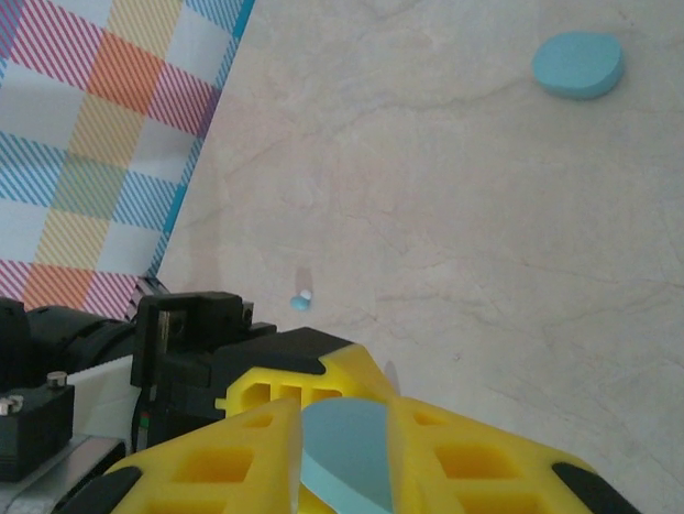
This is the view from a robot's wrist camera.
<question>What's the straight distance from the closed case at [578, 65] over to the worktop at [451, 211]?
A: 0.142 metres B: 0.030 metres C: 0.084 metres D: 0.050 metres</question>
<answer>A</answer>
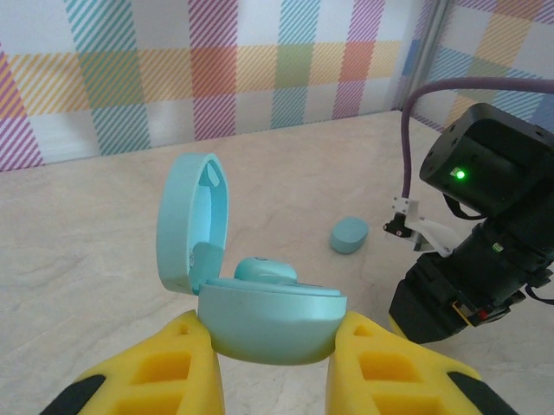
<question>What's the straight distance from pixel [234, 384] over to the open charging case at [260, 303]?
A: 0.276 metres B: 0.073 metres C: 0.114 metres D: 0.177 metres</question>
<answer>A</answer>
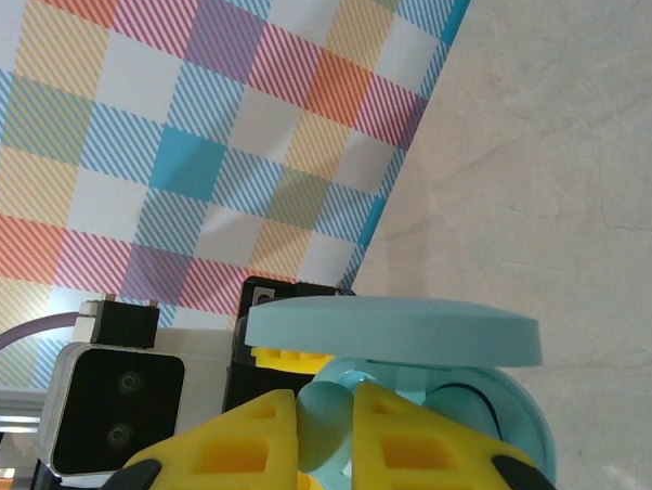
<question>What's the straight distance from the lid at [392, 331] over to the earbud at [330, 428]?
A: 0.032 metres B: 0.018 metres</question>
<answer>A</answer>
